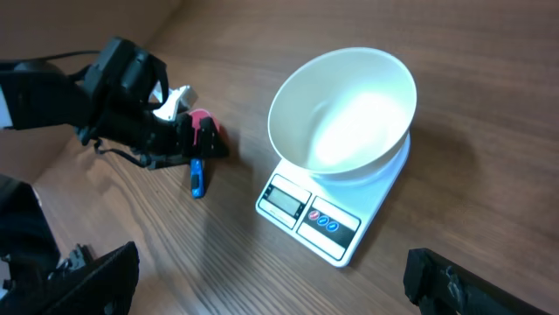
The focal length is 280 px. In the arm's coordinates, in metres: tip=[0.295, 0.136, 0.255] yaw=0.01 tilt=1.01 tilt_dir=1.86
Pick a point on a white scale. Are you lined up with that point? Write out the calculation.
White scale: at (323, 209)
Spot straight below the gripper: (377, 300)
Offset right in the picture ~ -0.046 m
Offset up in the picture ~ 0.102 m
Picture right, in the arm's axes = (cos(yaw), sin(yaw)) = (cos(0.01), sin(0.01)) = (1.000, 0.010)
Picture up, in the arm's axes = (-sin(yaw), cos(yaw)) = (-0.010, 1.000)
Move = offset right * picture right + offset up * picture up = -0.046 * (1.000, 0.010) + 0.102 * (-0.010, 1.000) = (-0.047, 0.102) m
Goal = tip + move = (0.295, 0.136) + (-0.047, 0.102) = (0.248, 0.238) m
Distance to move = sqrt((-0.047)**2 + 0.102**2) = 0.112 m
Lined up (within 0.02 m)? 0.112 >= 0.02, so no
